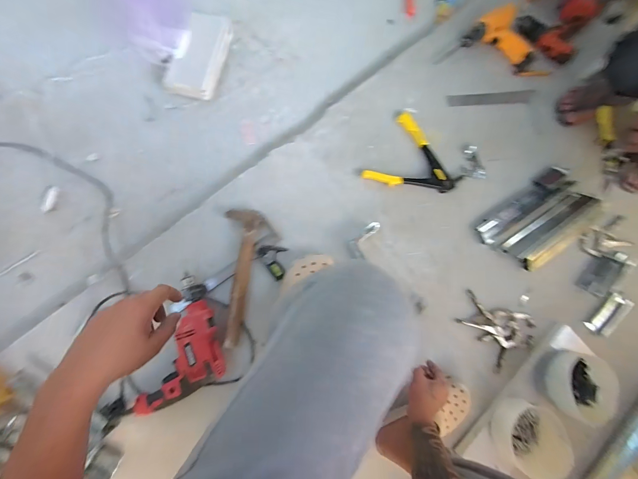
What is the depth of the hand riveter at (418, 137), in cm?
79.0
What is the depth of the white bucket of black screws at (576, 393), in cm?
70.7
